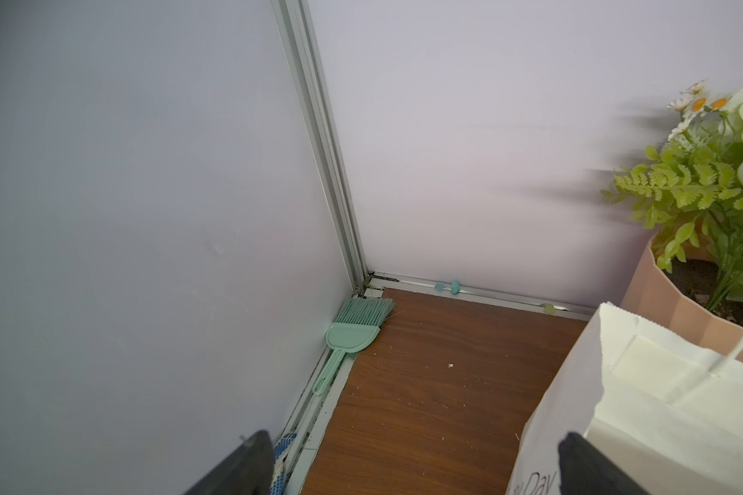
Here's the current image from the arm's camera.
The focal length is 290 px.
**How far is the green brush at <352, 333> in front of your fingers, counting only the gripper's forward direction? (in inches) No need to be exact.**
14 inches

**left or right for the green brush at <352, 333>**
left

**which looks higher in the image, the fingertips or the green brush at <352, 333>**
the green brush at <352, 333>

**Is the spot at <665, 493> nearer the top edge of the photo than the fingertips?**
no

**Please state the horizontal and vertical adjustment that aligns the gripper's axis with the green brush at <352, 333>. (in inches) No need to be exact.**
left: 4 inches, down: 10 inches

